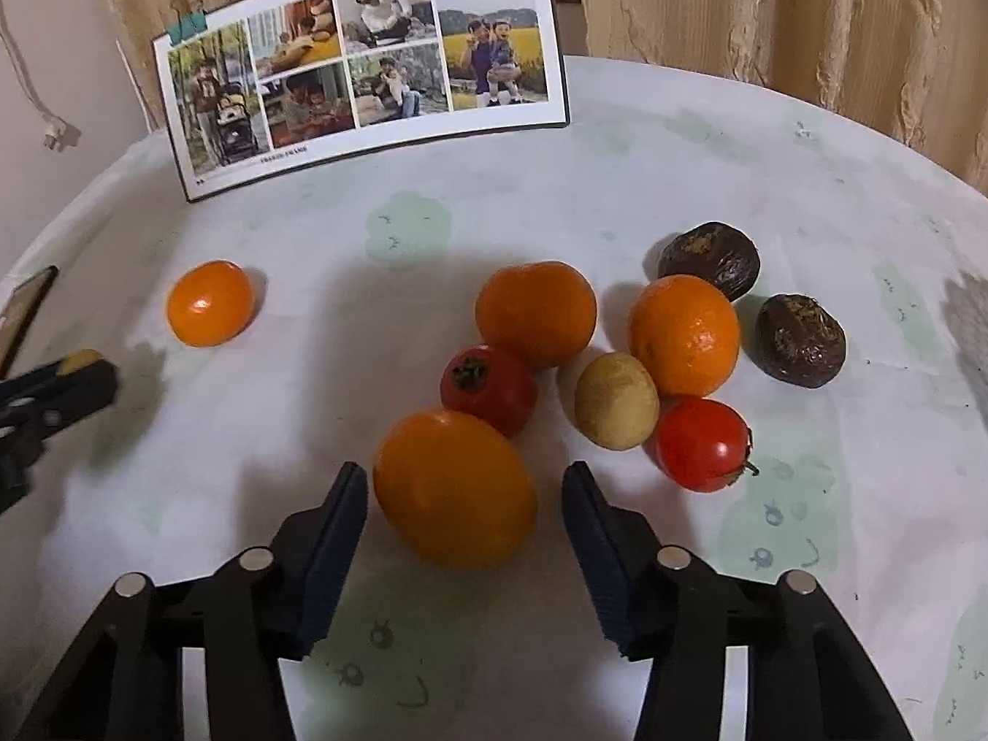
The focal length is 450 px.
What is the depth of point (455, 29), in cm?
24.1
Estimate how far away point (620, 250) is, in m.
0.189
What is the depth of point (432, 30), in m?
0.240
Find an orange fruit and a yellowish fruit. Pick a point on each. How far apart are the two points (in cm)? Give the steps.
Orange fruit: pixel (456, 489), depth ≈ 9.7 cm
Yellowish fruit: pixel (618, 407), depth ≈ 11.8 cm
Offset in the image plane ≈ 4.7 cm
Depth offset = 11.8 - 9.7 = 2.1 cm
Total distance = √(offset in the image plane² + depth offset²) = √(4.7² + 2.1²) = 5.1 cm
